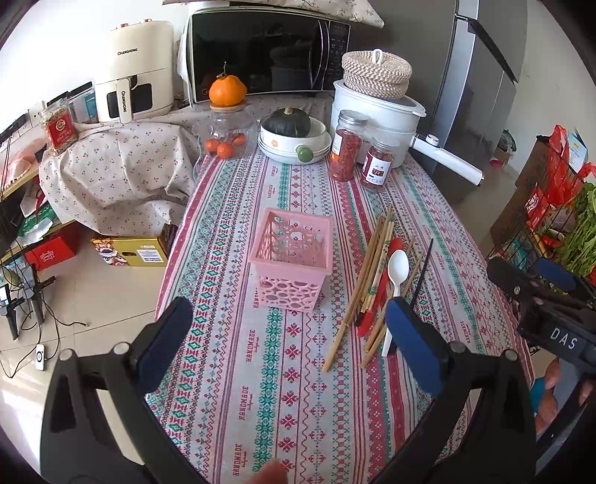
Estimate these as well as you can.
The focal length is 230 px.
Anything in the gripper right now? No, the gripper doesn't appear to be holding anything.
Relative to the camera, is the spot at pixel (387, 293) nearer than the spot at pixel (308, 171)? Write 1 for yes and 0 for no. 1
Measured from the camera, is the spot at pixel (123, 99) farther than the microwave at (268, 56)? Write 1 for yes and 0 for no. 0
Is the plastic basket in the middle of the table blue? No, it's pink.
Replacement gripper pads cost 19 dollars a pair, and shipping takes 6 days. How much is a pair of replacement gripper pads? A pair of replacement gripper pads costs 19 dollars.
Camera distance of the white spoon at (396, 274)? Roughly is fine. Roughly 31 cm.
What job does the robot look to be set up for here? Sorting utensils into a basket
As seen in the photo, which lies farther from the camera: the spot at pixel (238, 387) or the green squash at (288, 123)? The green squash at (288, 123).
